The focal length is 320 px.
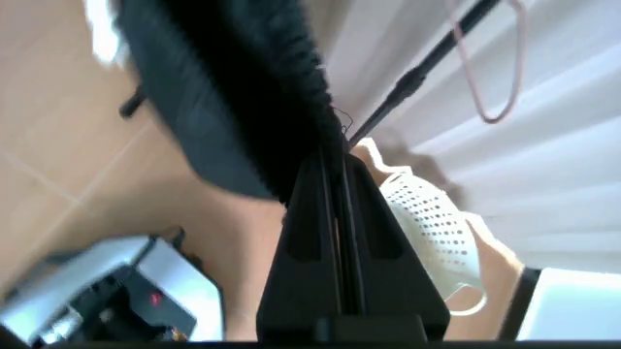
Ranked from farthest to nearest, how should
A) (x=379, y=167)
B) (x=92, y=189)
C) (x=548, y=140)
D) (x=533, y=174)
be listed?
(x=379, y=167) > (x=92, y=189) > (x=533, y=174) > (x=548, y=140)

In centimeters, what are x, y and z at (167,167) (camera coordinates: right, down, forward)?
(-54.8, -2.5, 121.6)

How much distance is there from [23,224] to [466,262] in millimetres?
1512

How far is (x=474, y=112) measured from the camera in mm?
836

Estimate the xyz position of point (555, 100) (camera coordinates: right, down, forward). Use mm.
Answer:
(540, -161, 691)

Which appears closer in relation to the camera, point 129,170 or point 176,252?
point 176,252

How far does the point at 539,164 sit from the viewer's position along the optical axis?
862 millimetres

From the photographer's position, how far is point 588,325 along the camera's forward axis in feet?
3.486

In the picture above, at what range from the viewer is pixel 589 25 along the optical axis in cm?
54.4

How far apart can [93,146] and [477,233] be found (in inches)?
64.25

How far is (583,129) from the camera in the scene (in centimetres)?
69.1

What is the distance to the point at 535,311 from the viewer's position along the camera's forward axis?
1.257 meters

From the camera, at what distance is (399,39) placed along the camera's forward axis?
2.632 ft

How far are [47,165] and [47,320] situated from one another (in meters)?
0.581

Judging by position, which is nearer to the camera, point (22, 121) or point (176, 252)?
point (176, 252)

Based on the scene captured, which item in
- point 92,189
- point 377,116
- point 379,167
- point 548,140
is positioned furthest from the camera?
point 379,167

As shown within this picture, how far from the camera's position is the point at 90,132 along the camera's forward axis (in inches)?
46.88

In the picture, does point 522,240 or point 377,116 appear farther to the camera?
point 522,240

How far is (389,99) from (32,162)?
1277mm

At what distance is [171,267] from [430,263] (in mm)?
900

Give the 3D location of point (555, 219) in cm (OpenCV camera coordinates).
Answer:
(80.9, 15.2, 103.5)

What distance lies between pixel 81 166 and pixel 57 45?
509 mm

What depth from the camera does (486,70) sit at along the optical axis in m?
0.750
